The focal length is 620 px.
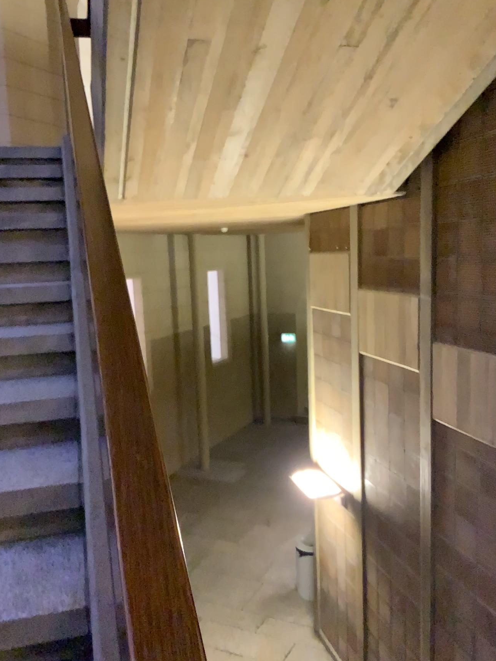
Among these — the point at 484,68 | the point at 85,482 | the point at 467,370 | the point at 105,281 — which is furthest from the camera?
the point at 467,370

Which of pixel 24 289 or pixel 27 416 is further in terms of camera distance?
pixel 24 289

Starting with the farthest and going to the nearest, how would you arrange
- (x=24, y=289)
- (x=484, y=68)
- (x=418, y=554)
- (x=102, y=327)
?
(x=418, y=554) → (x=484, y=68) → (x=24, y=289) → (x=102, y=327)

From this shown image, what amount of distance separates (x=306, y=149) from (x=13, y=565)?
3216mm

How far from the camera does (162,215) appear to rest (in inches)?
196

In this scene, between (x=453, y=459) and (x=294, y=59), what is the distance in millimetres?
2884

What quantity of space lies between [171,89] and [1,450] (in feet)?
7.07

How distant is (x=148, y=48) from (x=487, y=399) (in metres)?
2.84

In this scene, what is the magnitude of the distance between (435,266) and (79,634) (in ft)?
12.3

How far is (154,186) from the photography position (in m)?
4.23

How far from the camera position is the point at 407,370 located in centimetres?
490

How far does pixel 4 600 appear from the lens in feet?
4.33

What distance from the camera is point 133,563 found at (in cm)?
45

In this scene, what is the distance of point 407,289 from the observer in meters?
4.81

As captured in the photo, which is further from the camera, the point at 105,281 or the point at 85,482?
the point at 85,482

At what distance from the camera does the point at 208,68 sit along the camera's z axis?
3.10m

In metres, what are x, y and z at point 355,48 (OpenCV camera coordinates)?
(0.54, -1.43, 3.13)

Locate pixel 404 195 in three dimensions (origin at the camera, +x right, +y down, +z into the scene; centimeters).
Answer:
(119, -103, 472)

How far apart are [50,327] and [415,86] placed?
8.20 ft

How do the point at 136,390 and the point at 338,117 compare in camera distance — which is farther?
the point at 338,117

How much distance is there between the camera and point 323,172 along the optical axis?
4.39 m

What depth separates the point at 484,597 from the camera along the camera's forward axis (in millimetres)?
4136

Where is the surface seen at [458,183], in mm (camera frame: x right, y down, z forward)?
(1400, -976, 4112)
